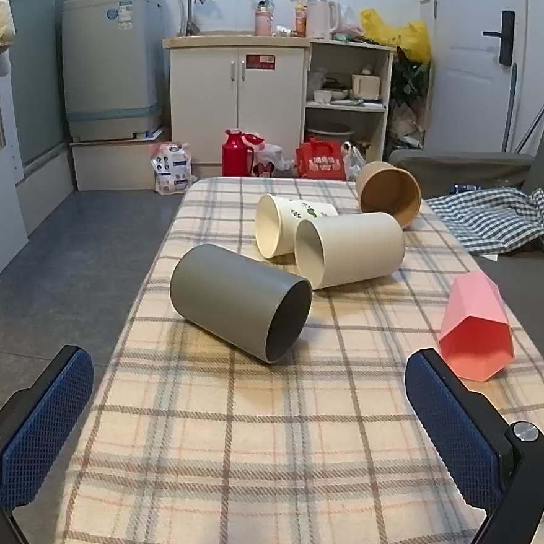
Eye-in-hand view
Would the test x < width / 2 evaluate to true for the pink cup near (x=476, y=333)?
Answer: no
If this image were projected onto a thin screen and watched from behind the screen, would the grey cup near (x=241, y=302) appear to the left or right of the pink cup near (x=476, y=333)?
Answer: right
